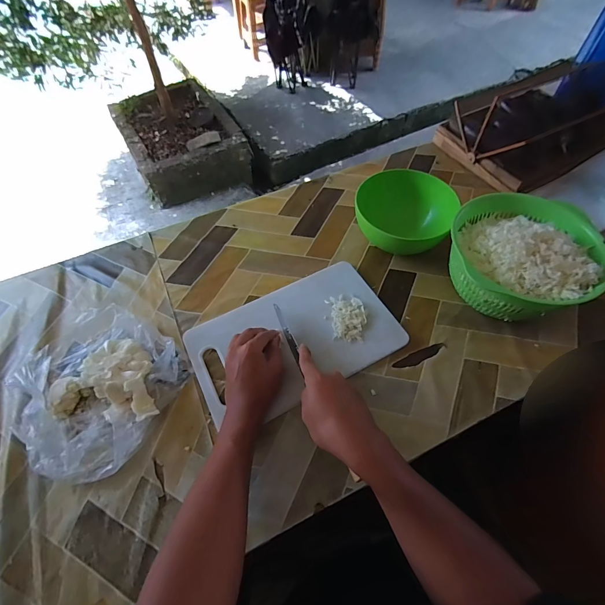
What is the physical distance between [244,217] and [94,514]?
0.554 metres

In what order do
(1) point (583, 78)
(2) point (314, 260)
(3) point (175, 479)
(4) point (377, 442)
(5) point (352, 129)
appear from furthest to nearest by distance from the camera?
(5) point (352, 129), (1) point (583, 78), (2) point (314, 260), (3) point (175, 479), (4) point (377, 442)

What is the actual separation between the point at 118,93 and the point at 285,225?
87.61 inches

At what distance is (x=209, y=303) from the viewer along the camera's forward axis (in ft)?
1.956

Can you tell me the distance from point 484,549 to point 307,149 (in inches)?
96.11

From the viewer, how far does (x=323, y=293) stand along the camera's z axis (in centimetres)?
59.1

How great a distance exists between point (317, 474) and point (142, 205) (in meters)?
2.184

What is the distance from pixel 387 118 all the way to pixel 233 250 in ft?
7.769

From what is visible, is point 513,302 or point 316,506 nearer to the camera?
point 316,506

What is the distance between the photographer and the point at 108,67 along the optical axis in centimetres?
201.7

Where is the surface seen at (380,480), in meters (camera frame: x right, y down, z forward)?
(0.085, 0.194, 0.361)

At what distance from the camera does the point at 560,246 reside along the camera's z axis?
47.4 centimetres

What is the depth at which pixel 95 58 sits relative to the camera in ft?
6.548

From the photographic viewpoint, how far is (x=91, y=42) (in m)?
2.040

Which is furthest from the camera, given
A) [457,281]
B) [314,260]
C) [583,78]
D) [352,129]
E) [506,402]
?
[352,129]

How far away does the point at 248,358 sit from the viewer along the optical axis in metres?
0.455

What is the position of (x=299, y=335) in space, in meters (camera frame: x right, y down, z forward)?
(-0.004, 0.054, 0.541)

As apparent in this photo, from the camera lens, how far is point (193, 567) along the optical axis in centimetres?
31.0

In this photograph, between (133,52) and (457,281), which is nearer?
(457,281)

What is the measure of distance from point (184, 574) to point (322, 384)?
0.224 meters

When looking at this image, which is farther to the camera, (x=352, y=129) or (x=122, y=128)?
(x=352, y=129)

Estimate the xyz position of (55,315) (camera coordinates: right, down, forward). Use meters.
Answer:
(-0.436, 0.023, 0.583)

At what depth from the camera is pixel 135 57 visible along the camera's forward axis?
2.079 m
